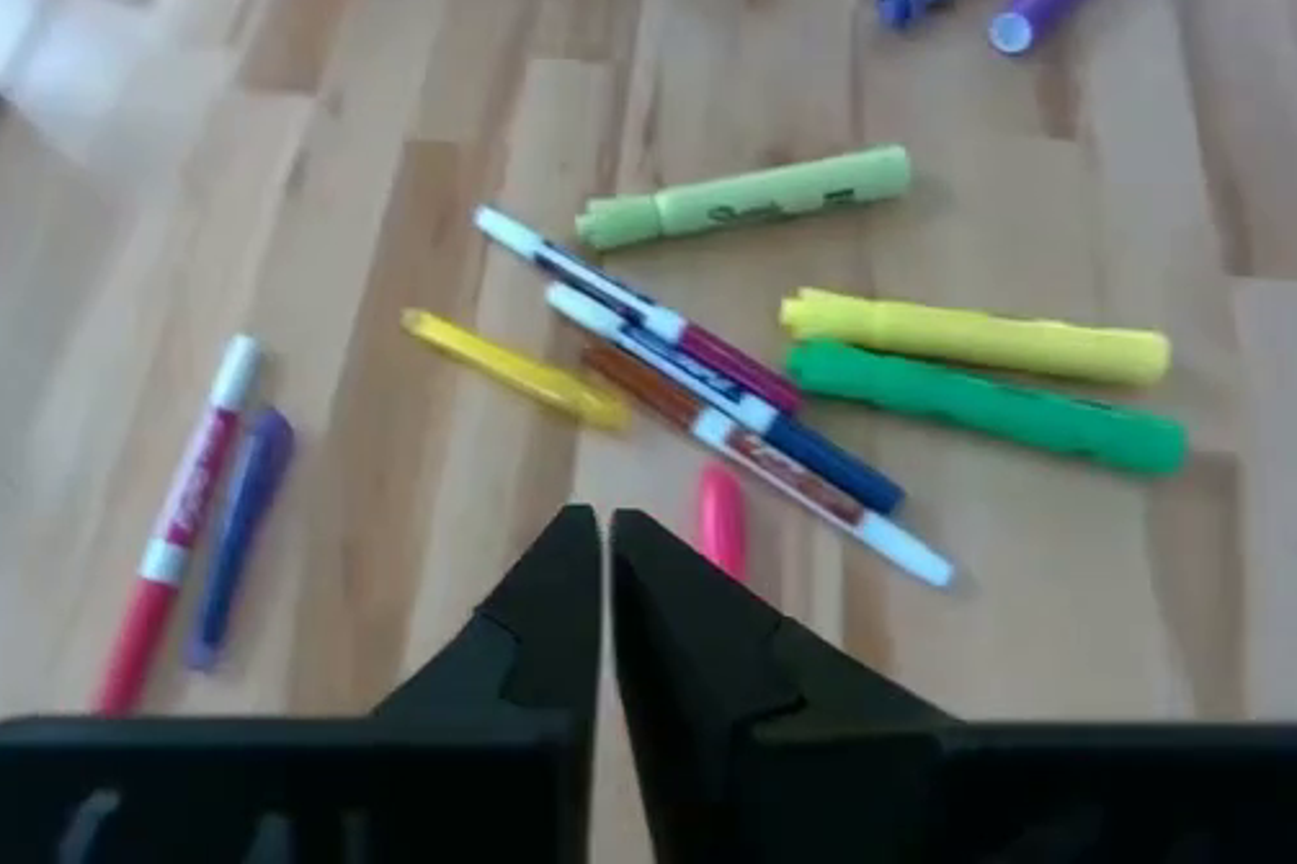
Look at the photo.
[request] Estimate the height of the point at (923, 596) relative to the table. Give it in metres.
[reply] Its height is 0.000 metres.
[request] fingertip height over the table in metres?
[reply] The tips are 0.156 metres up.
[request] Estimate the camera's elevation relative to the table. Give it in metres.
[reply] It's 0.265 metres up.
